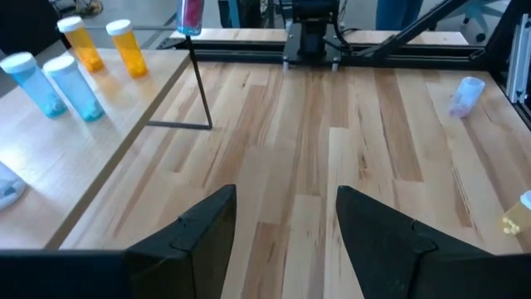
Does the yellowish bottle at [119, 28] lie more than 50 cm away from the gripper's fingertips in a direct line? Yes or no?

no

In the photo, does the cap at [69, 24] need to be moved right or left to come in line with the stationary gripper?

right

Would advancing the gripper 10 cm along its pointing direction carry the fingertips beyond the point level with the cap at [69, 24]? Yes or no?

no

